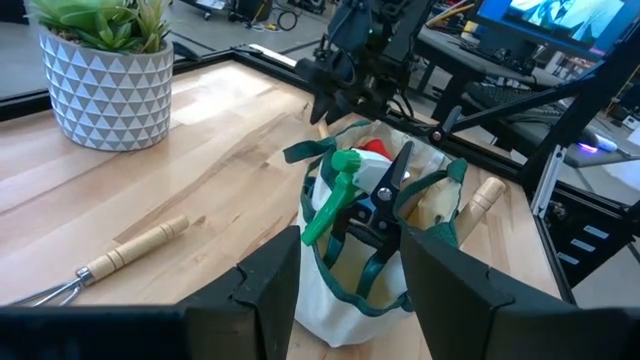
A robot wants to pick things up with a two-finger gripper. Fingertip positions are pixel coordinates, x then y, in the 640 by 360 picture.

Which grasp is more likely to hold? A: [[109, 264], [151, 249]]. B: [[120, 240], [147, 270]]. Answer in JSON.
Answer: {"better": "B", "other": "too_narrow"}

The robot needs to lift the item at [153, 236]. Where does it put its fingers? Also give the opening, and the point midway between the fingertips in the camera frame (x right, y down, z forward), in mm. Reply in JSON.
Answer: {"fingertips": [[132, 235], [153, 266]], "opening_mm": 43, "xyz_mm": [-167, 63, 299]}

